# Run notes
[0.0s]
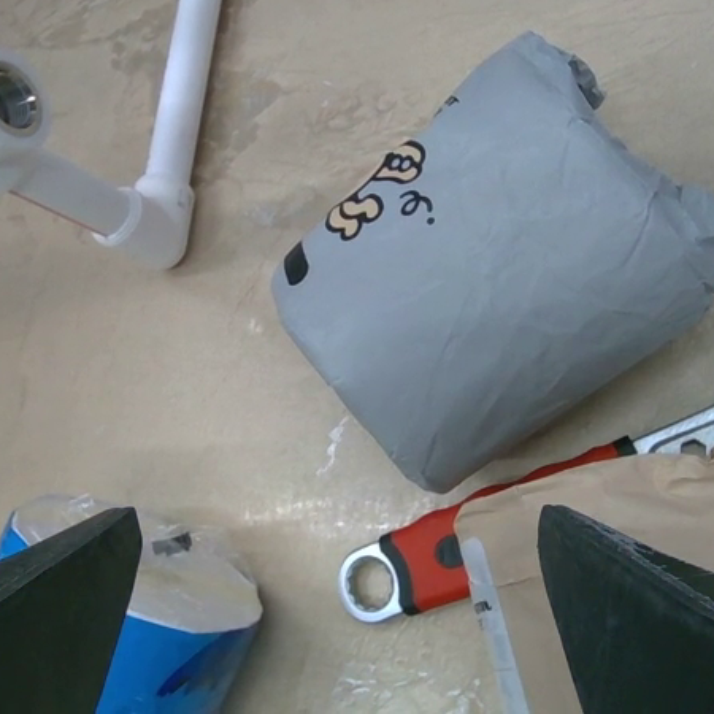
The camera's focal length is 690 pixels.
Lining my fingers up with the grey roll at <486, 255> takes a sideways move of 4.6 cm to the right.
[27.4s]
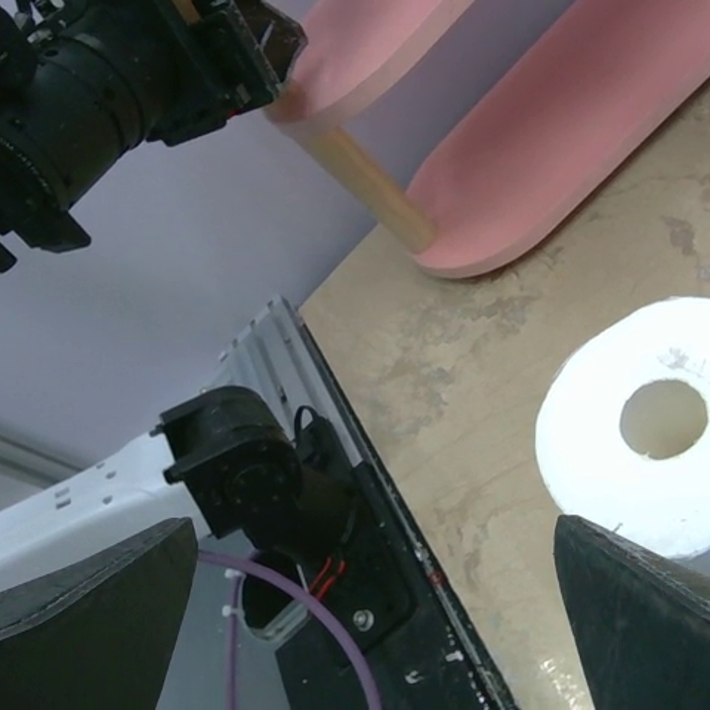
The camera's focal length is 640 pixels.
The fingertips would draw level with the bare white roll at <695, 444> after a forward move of 7.5 cm.
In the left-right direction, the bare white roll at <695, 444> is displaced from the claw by 12.5 cm to the right.
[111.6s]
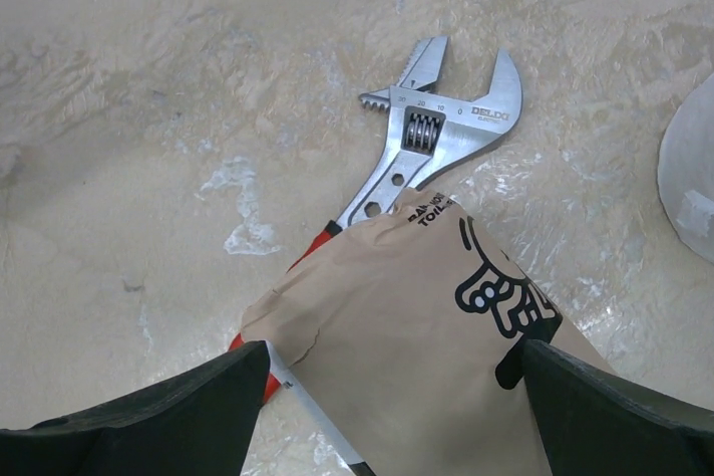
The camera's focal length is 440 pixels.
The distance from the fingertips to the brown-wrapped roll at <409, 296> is 2.3 cm.
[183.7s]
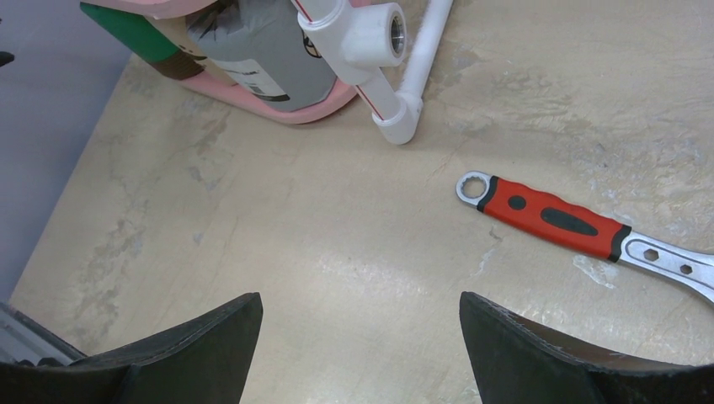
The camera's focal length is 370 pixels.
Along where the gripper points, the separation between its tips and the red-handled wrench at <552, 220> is 11.7 cm.
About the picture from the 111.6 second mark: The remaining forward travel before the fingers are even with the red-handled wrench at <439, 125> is 12.1 cm.
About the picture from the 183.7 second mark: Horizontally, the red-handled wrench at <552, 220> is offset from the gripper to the right.
